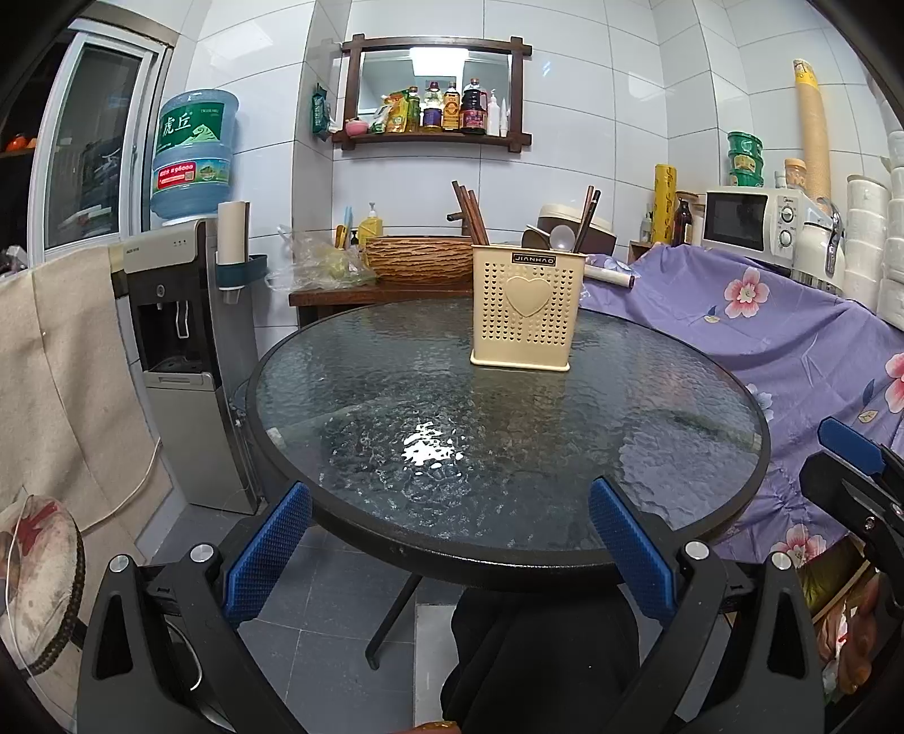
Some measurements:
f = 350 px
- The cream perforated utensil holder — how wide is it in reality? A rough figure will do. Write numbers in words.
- Thirteen centimetres.
